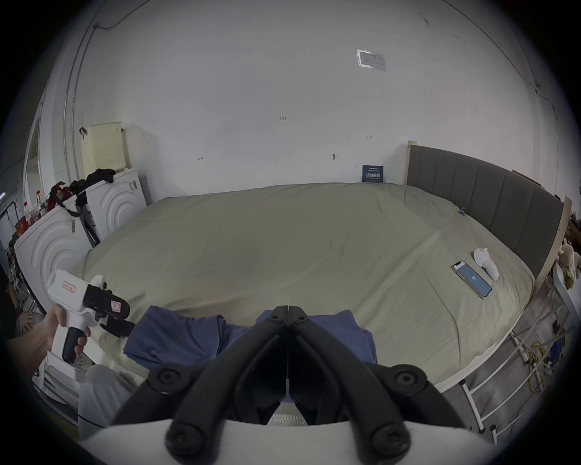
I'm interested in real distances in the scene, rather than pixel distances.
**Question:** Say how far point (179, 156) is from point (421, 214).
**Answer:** around 1.584 m

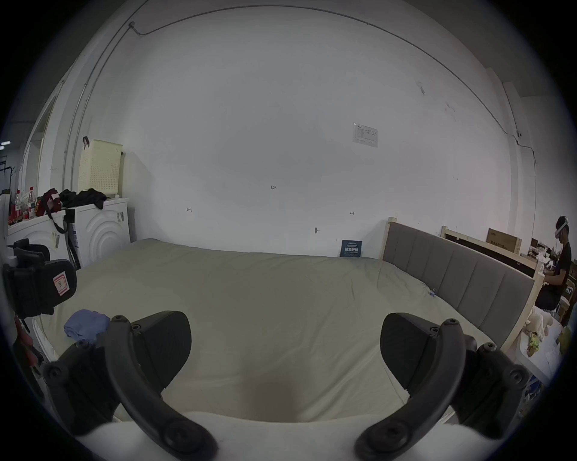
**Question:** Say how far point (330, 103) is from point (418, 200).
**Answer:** around 1.128 m

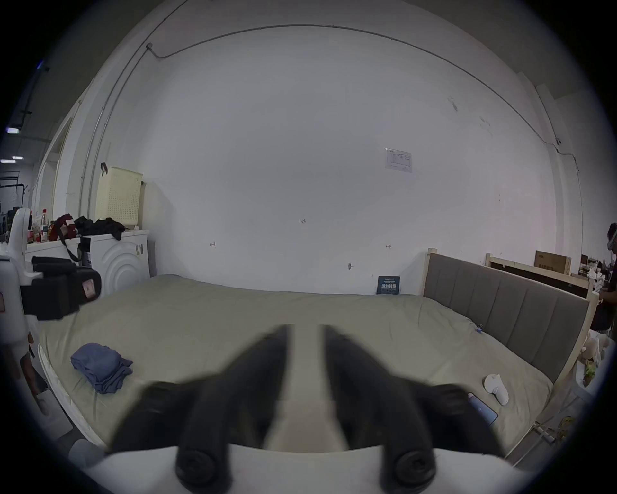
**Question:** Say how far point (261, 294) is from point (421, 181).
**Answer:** around 1.368 m

